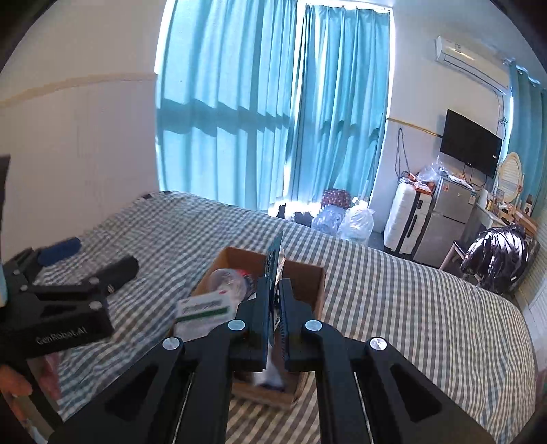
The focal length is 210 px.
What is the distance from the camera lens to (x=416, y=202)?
4.591 feet

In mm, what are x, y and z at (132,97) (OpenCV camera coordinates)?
(-486, -457, 498)

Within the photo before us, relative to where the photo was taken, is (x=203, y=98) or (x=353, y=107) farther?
(x=353, y=107)

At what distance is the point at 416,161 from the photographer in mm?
1599

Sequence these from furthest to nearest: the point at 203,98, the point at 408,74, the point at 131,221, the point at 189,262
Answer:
the point at 408,74 → the point at 203,98 → the point at 131,221 → the point at 189,262

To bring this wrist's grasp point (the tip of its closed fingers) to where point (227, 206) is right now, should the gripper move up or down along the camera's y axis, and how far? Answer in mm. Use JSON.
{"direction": "up", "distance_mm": 117}

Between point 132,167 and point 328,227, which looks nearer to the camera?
point 132,167

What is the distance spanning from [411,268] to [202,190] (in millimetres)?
1073

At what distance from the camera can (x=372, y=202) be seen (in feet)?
6.534

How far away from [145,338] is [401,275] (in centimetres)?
57.0

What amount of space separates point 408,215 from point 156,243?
1.731 meters

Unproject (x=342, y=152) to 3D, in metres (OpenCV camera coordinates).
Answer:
(0.727, -0.805, 2.034)

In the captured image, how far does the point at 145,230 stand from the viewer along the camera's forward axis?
556 mm

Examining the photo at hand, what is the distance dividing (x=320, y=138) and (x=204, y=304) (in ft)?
7.060

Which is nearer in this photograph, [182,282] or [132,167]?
[182,282]

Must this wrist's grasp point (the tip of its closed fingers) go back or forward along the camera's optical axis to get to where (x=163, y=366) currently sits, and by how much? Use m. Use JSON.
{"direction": "back", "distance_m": 0.077}

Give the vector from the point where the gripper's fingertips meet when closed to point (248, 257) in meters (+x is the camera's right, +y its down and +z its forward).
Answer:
(-0.045, 0.013, 0.246)

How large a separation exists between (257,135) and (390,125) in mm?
1268

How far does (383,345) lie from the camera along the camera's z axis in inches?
2.42

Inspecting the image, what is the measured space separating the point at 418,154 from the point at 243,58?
5.586 ft

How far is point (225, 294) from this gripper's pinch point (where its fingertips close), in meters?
0.127

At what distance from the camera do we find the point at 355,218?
4.906 feet

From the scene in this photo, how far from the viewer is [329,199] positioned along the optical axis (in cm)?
212.6

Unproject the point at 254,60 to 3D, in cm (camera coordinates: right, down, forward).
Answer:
(-12.4, -110.5, 105.4)

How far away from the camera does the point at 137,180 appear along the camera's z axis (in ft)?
2.175

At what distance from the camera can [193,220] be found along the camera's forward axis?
0.620 meters

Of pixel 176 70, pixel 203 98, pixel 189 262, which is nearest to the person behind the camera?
pixel 189 262
